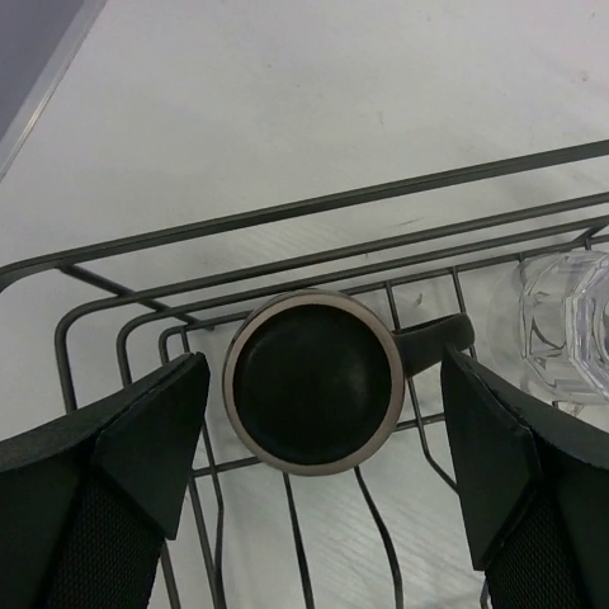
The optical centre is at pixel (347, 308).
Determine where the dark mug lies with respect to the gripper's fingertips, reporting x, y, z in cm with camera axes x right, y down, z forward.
(0.0, -0.7, -1.2)
